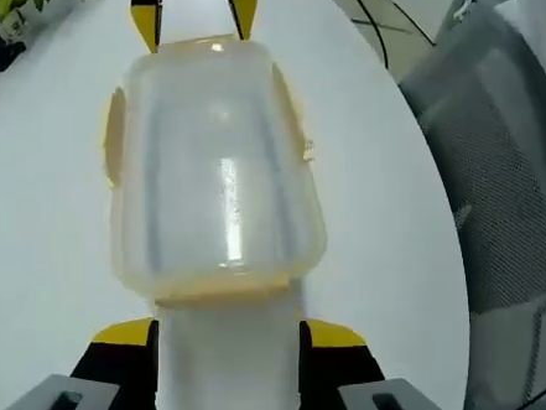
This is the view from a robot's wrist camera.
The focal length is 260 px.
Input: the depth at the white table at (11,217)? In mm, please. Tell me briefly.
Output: 169 mm or so.
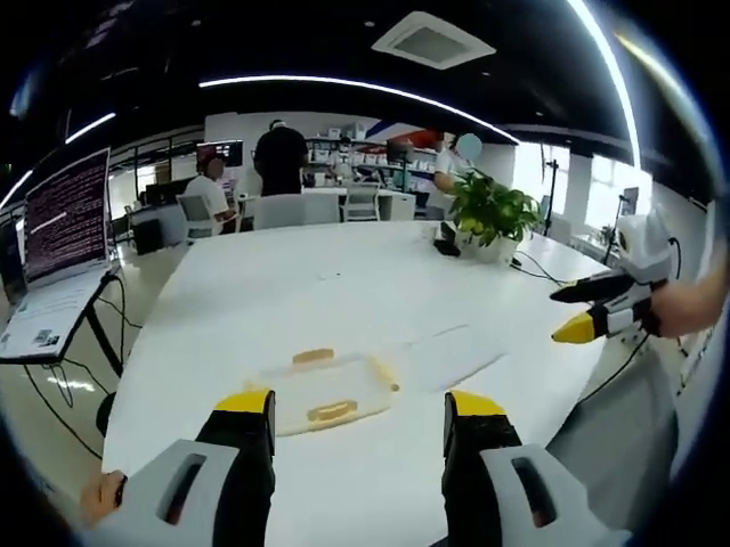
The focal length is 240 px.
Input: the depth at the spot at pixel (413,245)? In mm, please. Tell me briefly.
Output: 918 mm or so.
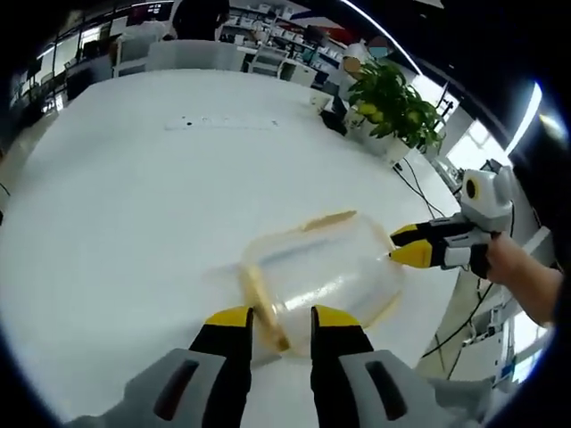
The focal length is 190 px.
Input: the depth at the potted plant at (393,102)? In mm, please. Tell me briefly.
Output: 409 mm or so.
